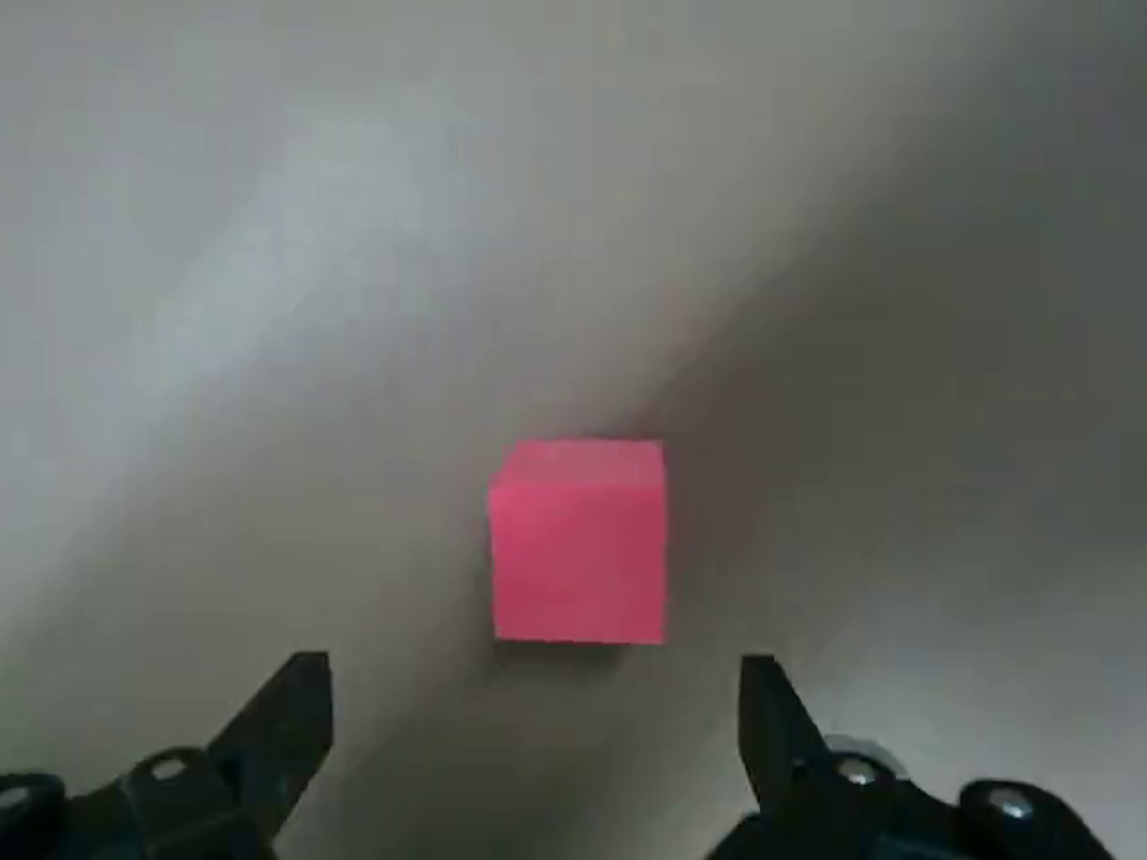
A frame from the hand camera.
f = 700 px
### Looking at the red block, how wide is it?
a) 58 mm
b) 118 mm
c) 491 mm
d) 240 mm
a

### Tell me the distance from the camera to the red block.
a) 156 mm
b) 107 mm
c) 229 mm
c

